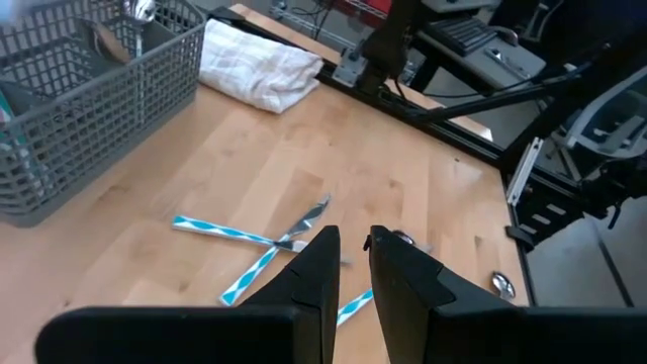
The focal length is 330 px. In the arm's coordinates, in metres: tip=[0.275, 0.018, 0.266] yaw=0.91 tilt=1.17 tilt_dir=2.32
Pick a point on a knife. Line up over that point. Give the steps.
Knife: at (306, 221)
Going straight down, the gripper lands: below the image
Offset right in the image ≈ 0.058 m
Offset up in the image ≈ 0.227 m
Image right, in the arm's axes = (cos(yaw), sin(yaw)) = (cos(0.91), sin(0.91)) = (0.614, 0.790)
Image up, in the arm's axes = (-sin(yaw), cos(yaw)) = (-0.790, 0.614)
Move = offset right × image right + offset up × image up = 0.058 × (0.614, 0.790) + 0.227 × (-0.790, 0.614) = (-0.144, 0.185) m
New position = tip + move = (0.275, 0.018) + (-0.144, 0.185) = (0.131, 0.203) m
Length of the move = √((-0.144)² + 0.185²) = 0.234 m
Lined up already (within 0.02 m)? 0.234 ≥ 0.02, so no
